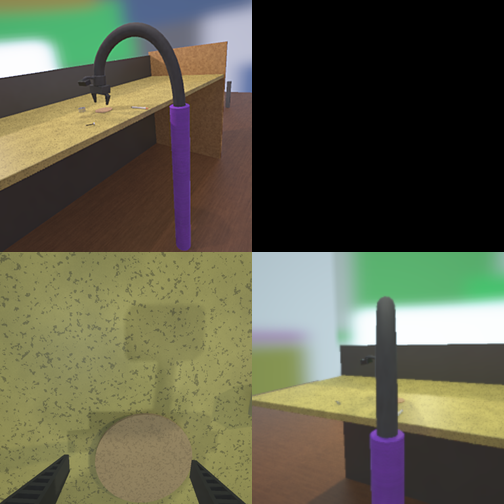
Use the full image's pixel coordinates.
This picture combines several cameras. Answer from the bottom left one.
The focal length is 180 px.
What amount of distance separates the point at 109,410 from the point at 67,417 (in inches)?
1.56

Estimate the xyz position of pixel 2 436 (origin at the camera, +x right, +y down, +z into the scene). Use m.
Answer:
(-0.115, 0.054, 0.170)

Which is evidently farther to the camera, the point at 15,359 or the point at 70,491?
the point at 70,491

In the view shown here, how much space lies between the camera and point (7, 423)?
168mm

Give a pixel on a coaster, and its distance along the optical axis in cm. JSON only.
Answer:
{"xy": [143, 458], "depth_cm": 17.7}

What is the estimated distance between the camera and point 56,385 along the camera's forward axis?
0.163 metres

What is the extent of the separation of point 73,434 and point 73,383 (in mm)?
50

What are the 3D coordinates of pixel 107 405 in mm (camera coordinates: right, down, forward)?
(-17, 26, 169)

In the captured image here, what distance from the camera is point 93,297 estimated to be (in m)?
0.151

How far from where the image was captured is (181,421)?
176mm

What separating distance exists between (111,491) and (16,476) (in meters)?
0.095

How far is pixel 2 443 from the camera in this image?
171 mm

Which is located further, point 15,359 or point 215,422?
point 215,422

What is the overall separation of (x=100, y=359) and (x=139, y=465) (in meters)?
0.111

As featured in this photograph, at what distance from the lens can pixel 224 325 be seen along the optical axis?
16.0 cm

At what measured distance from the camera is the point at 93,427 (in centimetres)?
17.2

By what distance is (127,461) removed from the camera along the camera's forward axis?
176 mm
